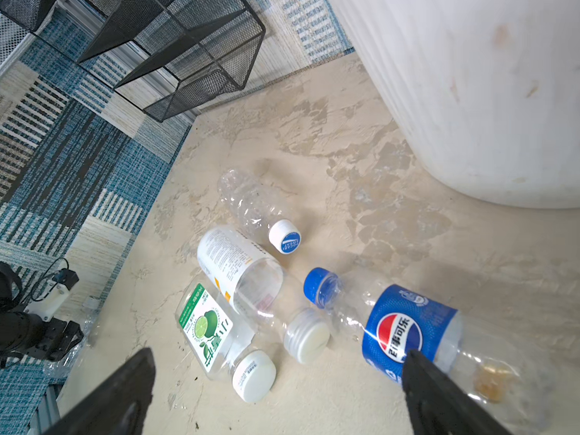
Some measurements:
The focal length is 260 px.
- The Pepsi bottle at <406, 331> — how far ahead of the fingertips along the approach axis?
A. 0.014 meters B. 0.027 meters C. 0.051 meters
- C. 0.051 meters
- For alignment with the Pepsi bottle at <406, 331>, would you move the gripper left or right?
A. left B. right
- B. right
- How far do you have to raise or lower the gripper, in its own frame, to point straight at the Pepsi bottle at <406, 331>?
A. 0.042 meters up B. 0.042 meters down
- B. 0.042 meters down
